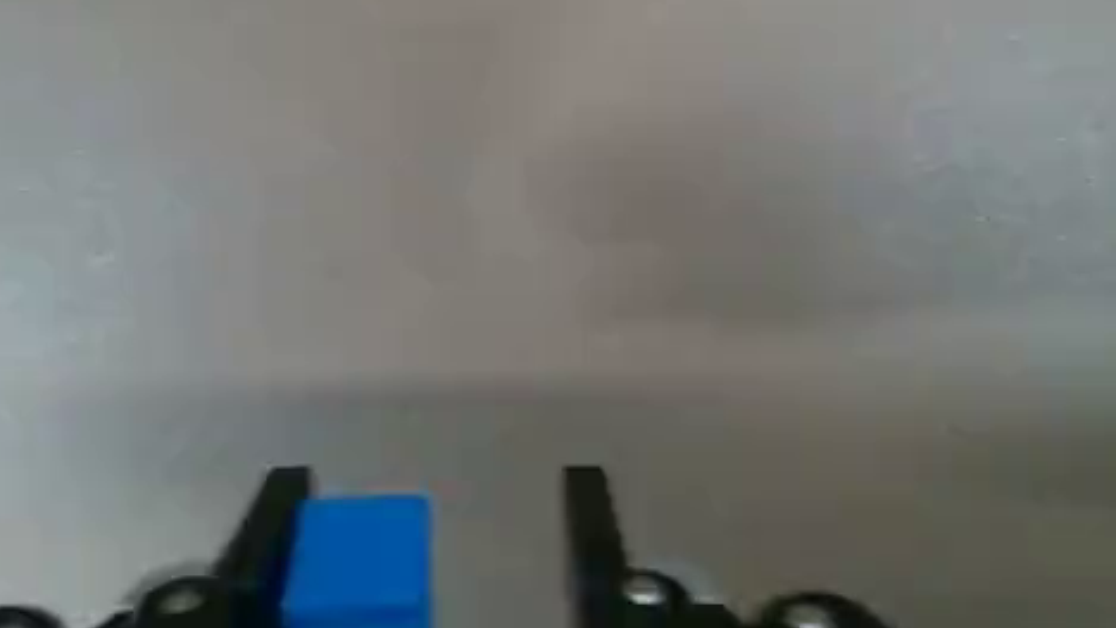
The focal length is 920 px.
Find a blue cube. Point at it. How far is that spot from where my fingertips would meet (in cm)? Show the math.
Where the fingertips would meet: at (447, 502), depth ≈ 15.6 cm
Blue cube: at (360, 591), depth ≈ 11.8 cm
Ahead = object depth − fingertip depth = 11.8 − 15.6 = -3.8 cm
Right of the fingertips ≈ -0.9 cm
Down from the fingertips ≈ -0.2 cm
Straight-line distance = √(ahead² + right² + down²) = √((-3.8)² + (-0.9)² + (-0.2)²) = 3.9 cm
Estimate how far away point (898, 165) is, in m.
0.174
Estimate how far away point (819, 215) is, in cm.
18.0
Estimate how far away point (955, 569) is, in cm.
21.0
